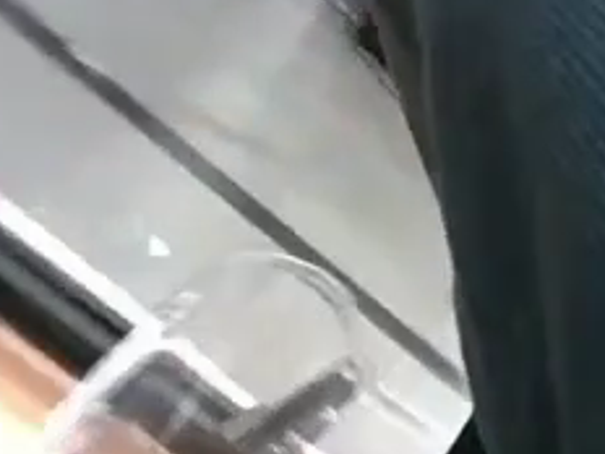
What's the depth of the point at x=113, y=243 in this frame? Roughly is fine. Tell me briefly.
The point at x=113, y=243 sits about 5 ft away.
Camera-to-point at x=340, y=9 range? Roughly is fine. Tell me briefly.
About 8 ft from the camera.
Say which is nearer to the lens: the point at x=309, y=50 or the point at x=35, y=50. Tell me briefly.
Looks like the point at x=35, y=50.
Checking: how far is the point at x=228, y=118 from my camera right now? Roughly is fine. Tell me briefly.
Roughly 6 ft from the viewpoint.
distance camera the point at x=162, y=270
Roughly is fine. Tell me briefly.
Roughly 5 ft.
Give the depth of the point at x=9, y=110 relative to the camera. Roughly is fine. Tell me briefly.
About 5 ft from the camera.
